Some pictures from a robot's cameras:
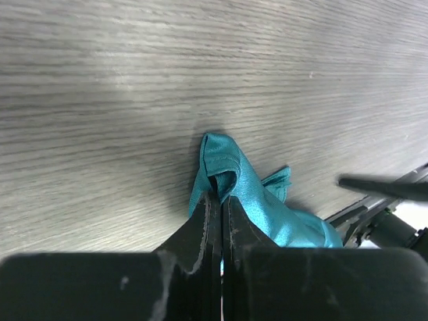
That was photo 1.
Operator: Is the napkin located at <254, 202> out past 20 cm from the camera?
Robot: No.
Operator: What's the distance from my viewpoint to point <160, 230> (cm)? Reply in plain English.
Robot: It's 16.8 cm away.
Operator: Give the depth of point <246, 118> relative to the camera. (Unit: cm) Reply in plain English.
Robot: 16.0 cm or so.
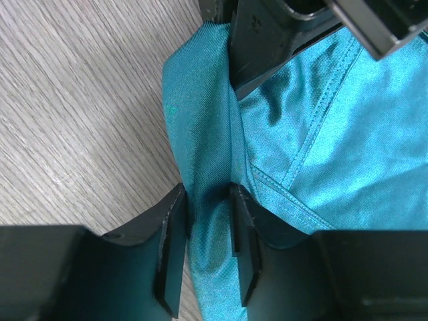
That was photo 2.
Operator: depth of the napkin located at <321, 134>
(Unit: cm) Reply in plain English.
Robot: Close to 16.8 cm.
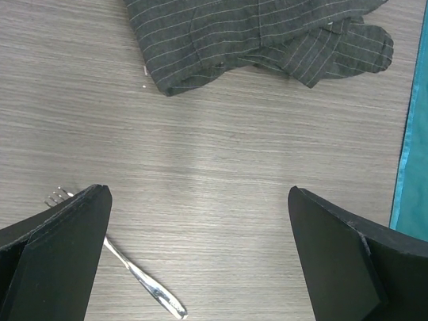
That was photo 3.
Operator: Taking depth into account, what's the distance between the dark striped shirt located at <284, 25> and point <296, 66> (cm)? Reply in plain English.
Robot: Around 4.4 cm, point to point.
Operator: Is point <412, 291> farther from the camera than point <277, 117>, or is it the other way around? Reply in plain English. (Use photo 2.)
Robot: Point <277, 117>, it's more distant.
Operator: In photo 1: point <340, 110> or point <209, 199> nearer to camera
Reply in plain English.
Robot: Point <209, 199> is closest.
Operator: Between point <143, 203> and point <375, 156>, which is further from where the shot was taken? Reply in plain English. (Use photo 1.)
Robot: Point <375, 156>.
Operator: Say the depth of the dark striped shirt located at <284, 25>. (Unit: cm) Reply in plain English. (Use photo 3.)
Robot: 30.3 cm, roughly.
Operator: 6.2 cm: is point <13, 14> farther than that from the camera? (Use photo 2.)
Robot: Yes.
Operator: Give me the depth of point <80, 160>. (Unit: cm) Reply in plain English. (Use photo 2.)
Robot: Around 13.6 cm.
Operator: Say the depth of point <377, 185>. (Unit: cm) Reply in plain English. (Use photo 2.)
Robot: Approximately 18.9 cm.
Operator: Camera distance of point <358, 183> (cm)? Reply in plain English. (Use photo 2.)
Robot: The depth is 18.4 cm.
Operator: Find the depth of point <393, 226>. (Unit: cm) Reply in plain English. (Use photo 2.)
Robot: Roughly 20.1 cm from the viewpoint.
